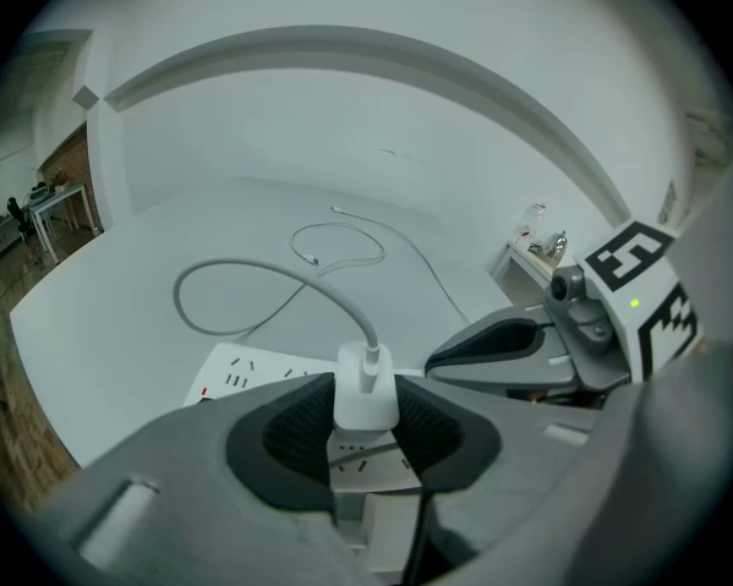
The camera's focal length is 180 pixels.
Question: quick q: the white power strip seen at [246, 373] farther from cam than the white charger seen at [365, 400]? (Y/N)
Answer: Y

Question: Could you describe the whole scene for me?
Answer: A gripper with dark padded fingers holds a white charger with a cable attached, just above a white power strip on a large white table. Another gripper with black-and-white markers on it reaches in from the right, and more cable lies loosely on the table. Behind are plain white walls, with a small table and wooden floor visible off to the left.

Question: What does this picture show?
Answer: It shows a gripper holding a white charger over a power strip on a white table, with a second gripper close by on the right.

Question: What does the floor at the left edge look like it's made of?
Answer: It looks like wood.

